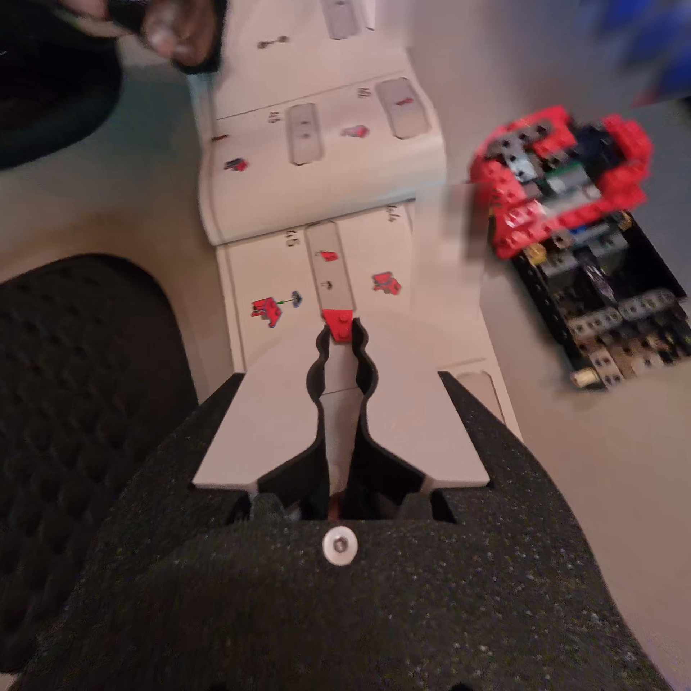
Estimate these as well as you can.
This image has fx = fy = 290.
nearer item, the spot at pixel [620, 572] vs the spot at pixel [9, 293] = The spot at pixel [620, 572]
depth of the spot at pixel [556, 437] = 132mm
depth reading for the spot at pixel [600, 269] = 134mm
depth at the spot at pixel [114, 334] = 140mm
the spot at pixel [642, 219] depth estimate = 145mm
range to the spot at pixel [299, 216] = 155mm
